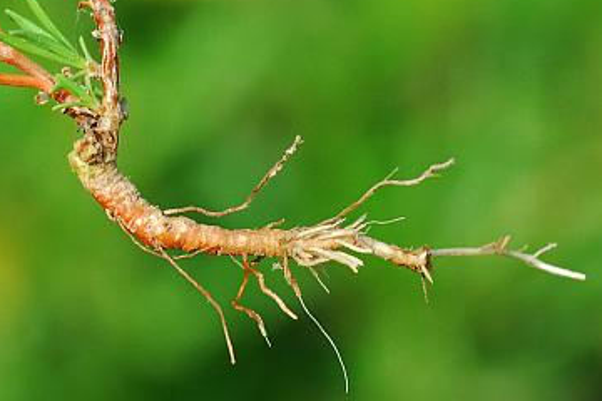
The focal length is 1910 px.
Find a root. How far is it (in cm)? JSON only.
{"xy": [515, 254], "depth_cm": 26.0}
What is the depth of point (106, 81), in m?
0.255
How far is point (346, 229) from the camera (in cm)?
28.0
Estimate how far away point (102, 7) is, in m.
0.254
